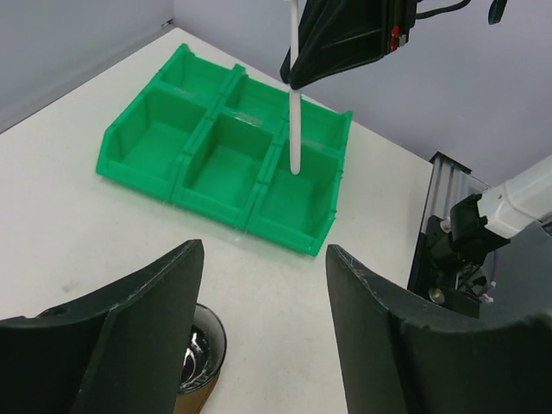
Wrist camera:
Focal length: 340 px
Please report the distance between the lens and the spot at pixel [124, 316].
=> 7.6cm
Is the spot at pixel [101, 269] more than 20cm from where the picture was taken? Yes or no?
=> Yes
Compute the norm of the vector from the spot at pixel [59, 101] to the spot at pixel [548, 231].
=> 105.7cm
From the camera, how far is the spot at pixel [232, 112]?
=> 58.4cm
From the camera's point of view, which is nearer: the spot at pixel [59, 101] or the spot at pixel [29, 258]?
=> The spot at pixel [29, 258]
